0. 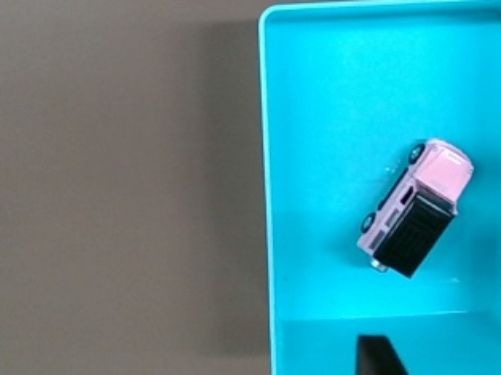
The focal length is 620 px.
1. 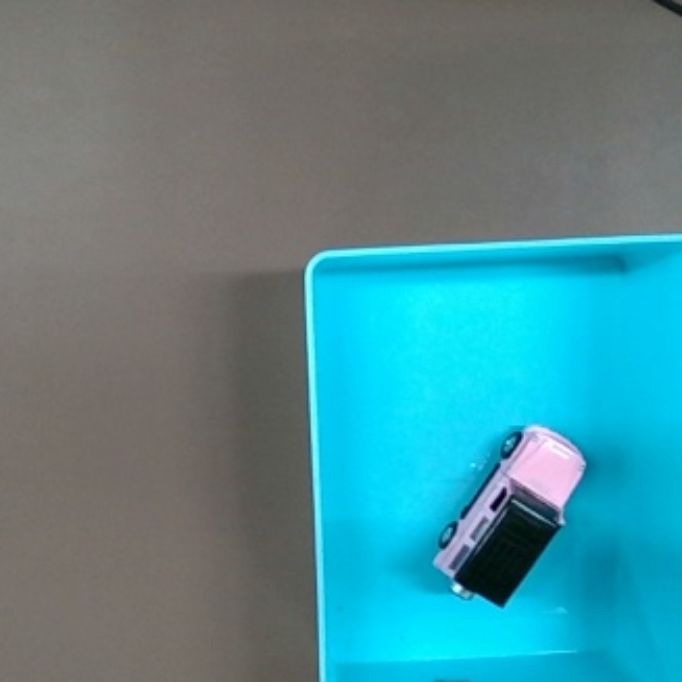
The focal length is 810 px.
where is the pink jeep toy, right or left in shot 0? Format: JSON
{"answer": "right"}

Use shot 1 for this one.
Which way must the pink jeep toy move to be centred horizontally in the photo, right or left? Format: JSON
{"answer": "left"}

